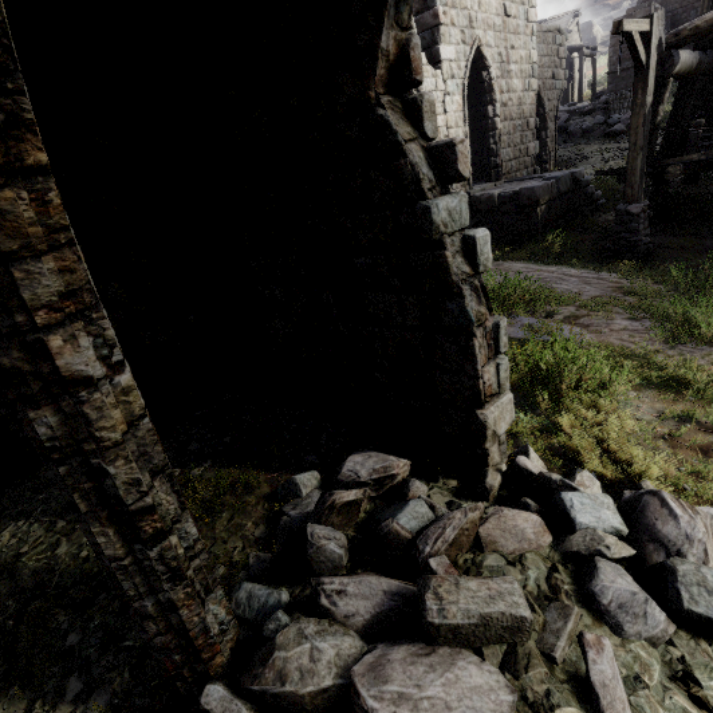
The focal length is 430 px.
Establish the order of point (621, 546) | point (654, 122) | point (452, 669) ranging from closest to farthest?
point (452, 669), point (621, 546), point (654, 122)

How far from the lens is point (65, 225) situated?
195 cm

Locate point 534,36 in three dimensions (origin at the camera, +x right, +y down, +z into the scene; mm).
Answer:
(6051, -10996, 15286)

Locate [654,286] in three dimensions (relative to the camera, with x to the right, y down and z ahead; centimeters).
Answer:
(571, -134, 860)

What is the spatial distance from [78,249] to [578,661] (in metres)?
3.60

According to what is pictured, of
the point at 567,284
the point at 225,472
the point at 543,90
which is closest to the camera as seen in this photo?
the point at 225,472

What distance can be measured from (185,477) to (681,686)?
4.76m

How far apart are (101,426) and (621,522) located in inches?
146

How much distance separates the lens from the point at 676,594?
2910 millimetres

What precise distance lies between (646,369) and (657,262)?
4.80 meters

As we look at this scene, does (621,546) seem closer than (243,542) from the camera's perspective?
Yes

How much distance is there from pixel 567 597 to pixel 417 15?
14.1m

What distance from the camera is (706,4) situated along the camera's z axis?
23.5 m

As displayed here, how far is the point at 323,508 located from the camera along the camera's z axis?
385 centimetres

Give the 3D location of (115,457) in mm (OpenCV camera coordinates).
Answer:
(-1264, 532, 2171)

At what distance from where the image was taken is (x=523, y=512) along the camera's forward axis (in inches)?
137

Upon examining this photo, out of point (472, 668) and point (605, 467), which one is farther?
point (605, 467)

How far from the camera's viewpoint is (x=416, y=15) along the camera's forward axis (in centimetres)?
1192

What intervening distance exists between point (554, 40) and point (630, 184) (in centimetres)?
1317

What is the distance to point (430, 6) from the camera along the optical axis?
11575mm

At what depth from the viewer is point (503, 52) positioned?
14099 millimetres

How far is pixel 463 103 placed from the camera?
12.9 meters

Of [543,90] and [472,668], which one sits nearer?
[472,668]
